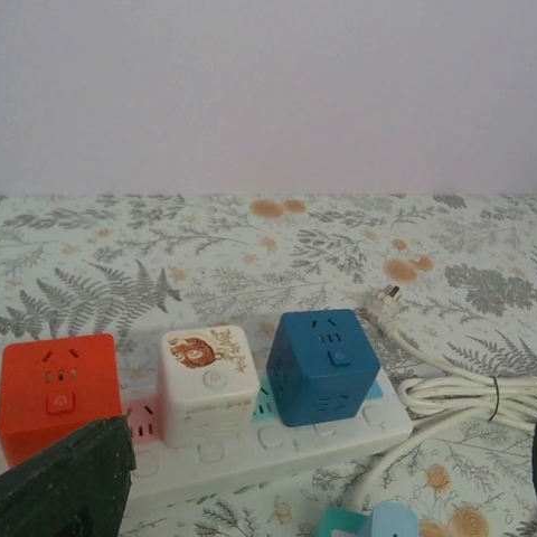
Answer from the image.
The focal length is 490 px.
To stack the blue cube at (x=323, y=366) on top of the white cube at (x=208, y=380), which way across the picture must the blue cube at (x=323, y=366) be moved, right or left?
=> left
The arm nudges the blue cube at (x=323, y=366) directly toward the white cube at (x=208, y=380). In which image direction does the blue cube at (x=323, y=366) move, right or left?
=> left
